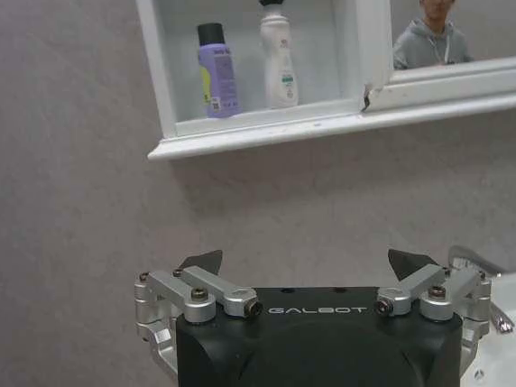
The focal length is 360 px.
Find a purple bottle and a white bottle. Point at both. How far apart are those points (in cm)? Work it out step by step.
Purple bottle: pixel (216, 71), depth ≈ 46.7 cm
White bottle: pixel (278, 55), depth ≈ 48.1 cm
Difference across the image ≈ 8.4 cm
Depth difference = 48.1 - 46.7 = 1.4 cm
Straight-line distance = √(difference across the image² + depth difference²) = √(8.4² + 1.4²) = 8.5 cm
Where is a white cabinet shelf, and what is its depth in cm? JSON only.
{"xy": [259, 125], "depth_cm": 48.3}
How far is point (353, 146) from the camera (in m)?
0.624
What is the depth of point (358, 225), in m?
0.659
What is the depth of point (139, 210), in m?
0.583
